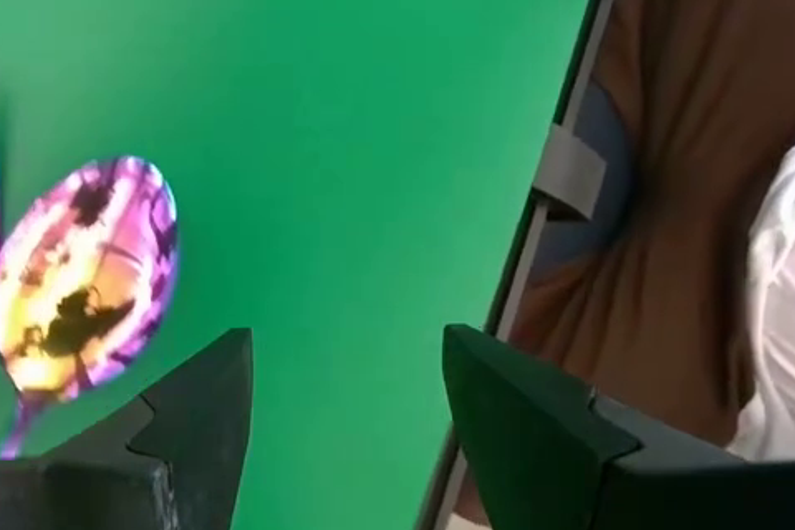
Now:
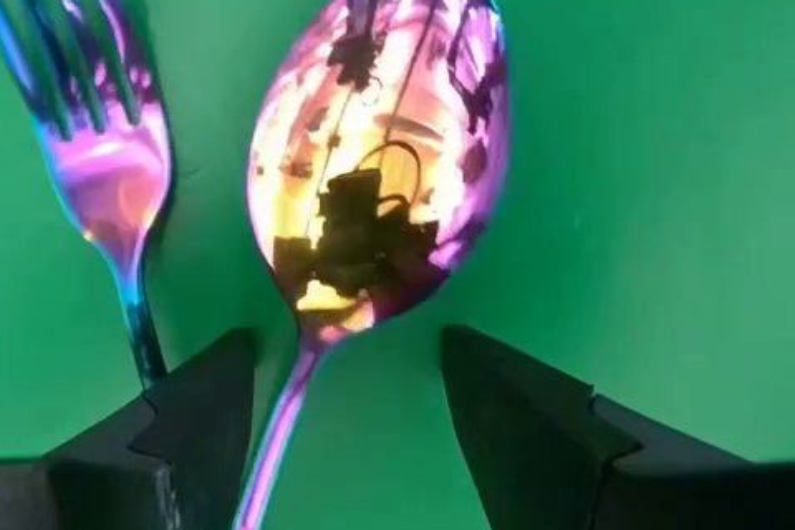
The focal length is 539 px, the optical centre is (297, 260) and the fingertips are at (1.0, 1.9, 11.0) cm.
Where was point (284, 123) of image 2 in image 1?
[29, 243]
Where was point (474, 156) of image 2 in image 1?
[158, 280]
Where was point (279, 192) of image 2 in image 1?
[15, 296]
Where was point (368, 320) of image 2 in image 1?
[73, 391]
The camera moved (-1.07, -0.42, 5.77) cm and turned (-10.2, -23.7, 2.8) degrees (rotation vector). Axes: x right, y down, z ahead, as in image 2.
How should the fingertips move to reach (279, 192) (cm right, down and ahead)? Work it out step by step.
Match in image 1: (15, 296)
Lens distortion: small, but the point shifts too little to triangulate reliably
Estimated depth ≈ 9.4 cm
Right of the camera = (x − centre x) × depth / focal length = (279 − 297) × 9.4 / 539 = -0.3 cm
Down from the camera = (y − centre y) × depth / focal length = (192 − 260) × 9.4 / 539 = -1.2 cm
Offset = (right, down, depth) − fingertips = (-0.3, -1.2, 9.4) − (1.0, 1.9, 11.0) = (-1.3, -3.1, -1.6) cm
If I closed now, would that point be between the fingertips? no
